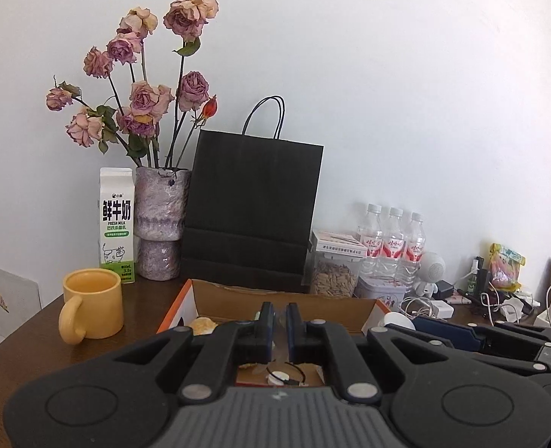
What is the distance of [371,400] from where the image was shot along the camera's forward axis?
5.2 cm

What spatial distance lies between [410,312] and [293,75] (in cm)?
62.8

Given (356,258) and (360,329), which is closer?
(360,329)

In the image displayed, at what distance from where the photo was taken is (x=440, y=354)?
0.226 feet

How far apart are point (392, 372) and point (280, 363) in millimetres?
334

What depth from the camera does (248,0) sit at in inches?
22.85

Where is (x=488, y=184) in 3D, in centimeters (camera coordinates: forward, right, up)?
(68.8, 65.7, 13.3)

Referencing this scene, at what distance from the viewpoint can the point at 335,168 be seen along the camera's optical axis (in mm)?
664

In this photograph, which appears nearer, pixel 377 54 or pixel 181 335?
pixel 181 335

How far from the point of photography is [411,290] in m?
0.684

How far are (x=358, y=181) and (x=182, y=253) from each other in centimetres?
44.3

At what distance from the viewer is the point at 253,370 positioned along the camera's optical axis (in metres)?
0.337

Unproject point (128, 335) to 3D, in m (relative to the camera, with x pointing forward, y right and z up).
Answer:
(0.360, -0.222, -0.164)

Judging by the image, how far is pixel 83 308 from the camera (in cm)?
30.8

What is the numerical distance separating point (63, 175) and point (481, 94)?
4.123 ft

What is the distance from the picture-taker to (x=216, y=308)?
450mm

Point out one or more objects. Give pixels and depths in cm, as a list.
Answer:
- milk carton [117, 224]: 49.4 cm
- seed jar [333, 273]: 58.0 cm
- white speaker [432, 271]: 64.9 cm
- black paper bag [251, 210]: 55.9 cm
- yellow mug [93, 308]: 31.8 cm

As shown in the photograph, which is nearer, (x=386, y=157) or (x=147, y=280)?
(x=147, y=280)
